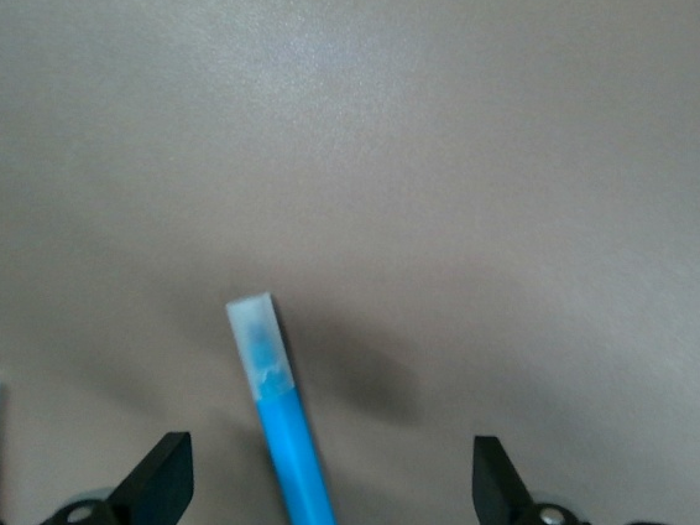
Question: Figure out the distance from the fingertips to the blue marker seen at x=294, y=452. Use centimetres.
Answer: 1.8

